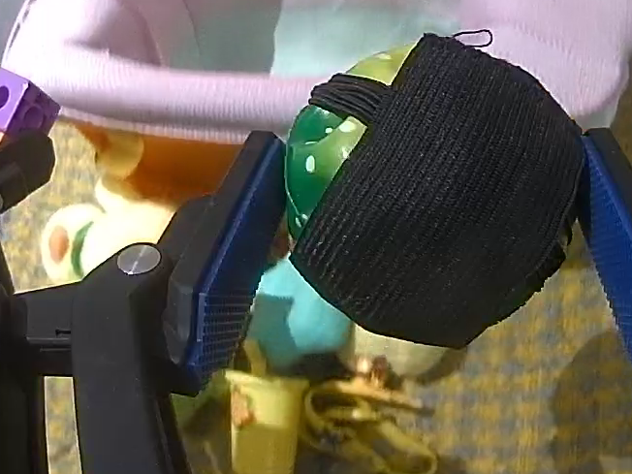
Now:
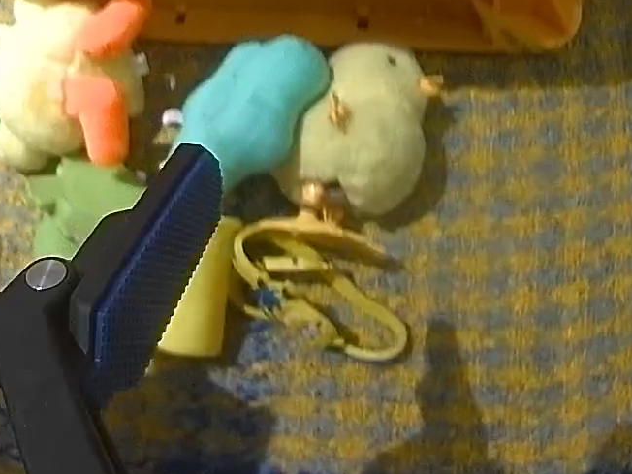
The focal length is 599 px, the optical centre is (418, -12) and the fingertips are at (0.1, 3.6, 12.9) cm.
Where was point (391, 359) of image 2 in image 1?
out of view
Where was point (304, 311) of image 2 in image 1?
[358, 447]
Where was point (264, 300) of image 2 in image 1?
[327, 440]
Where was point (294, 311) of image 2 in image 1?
[351, 447]
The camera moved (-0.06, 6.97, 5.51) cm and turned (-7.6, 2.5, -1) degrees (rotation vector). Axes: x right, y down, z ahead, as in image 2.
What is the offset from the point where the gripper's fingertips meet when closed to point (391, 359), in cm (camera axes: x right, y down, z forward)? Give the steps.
Same point in image 1: out of view, so can't triangulate
Depth by eye ≈ 19.2 cm
Right of the camera ≈ -1.0 cm
Down from the camera ≈ 13.8 cm
Offset = (right, down, depth) - fingertips = (-1.0, 13.8, 19.2) - (0.1, 3.6, 12.9) = (-1.1, 10.2, 6.3) cm
Is that point where the fingertips would close? no
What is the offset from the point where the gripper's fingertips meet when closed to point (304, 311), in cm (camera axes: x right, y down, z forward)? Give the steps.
Same point in image 1: (358, 447)
Lens distortion: too large to triangulate
Depth by eye ≈ 19.2 cm
Right of the camera ≈ -4.1 cm
Down from the camera ≈ 11.7 cm
Offset = (right, down, depth) - fingertips = (-4.1, 11.7, 19.2) - (0.1, 3.6, 12.9) = (-4.2, 8.1, 6.3) cm
Is that point where the fingertips would close? no
